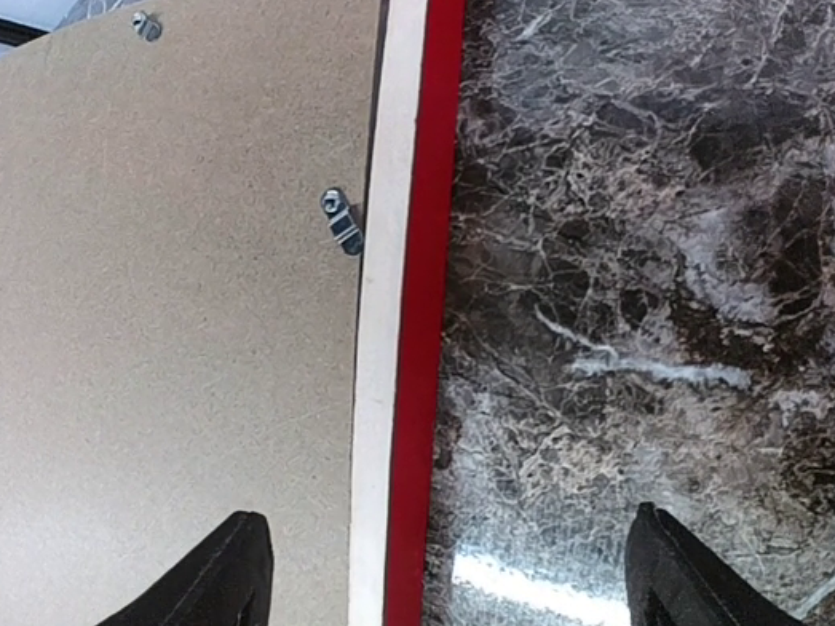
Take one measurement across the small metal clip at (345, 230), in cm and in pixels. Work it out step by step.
True span ≈ 2.1 cm
Opposite edges: (329, 191), (356, 254)
Span in pixels = sqrt((356 - 329)^2 + (254 - 191)^2) = 69 px
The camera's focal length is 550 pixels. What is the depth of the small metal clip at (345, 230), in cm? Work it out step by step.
Depth = focal length * true span / span in pixels = 550 * 2.1 / 69 = 16.7 cm
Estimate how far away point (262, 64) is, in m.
0.17
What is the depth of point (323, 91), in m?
0.16
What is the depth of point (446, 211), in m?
0.17
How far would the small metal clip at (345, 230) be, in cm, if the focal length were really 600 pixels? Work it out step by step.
Depth = focal length * true span / span in pixels = 600 * 2.1 / 69 = 18.3 cm
